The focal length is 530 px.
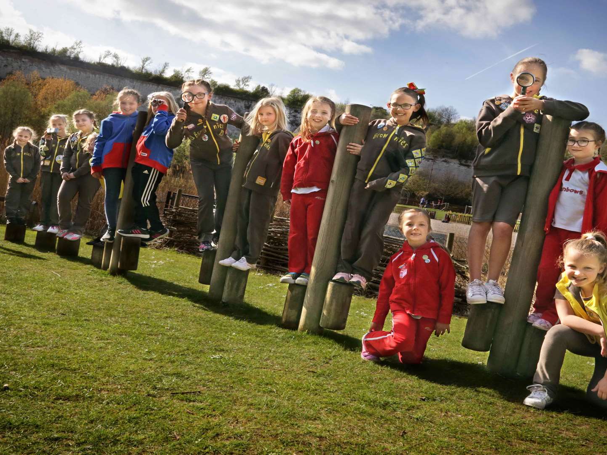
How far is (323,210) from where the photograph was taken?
407 centimetres

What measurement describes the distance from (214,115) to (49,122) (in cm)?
457

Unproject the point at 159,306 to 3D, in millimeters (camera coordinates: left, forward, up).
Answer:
(1151, 4312, -630)

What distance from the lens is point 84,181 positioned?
7327 mm

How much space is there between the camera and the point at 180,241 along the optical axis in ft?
36.3

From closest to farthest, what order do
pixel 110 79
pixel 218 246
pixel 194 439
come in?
pixel 194 439
pixel 218 246
pixel 110 79

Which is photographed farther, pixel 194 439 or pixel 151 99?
pixel 151 99

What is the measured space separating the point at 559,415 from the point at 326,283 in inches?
71.4

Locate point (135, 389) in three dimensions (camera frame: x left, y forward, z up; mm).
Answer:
(726, 2352, -704)

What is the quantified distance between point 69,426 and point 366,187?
256 cm

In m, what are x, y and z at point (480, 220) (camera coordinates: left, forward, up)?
(-1.18, 3.46, 0.05)

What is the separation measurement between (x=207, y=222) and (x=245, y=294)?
2.85ft

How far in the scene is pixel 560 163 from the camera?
3.25 meters

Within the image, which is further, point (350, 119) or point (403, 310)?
point (350, 119)

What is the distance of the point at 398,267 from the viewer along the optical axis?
3.46m

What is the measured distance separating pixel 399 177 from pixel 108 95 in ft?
214

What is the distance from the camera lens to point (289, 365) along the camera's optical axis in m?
3.04

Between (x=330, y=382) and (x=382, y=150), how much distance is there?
72.0 inches

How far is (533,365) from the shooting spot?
3.22 metres

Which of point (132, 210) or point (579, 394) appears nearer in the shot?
point (579, 394)

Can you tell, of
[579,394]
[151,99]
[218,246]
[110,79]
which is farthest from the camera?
[110,79]

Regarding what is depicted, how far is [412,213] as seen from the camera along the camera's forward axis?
344cm

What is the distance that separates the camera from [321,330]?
400 cm
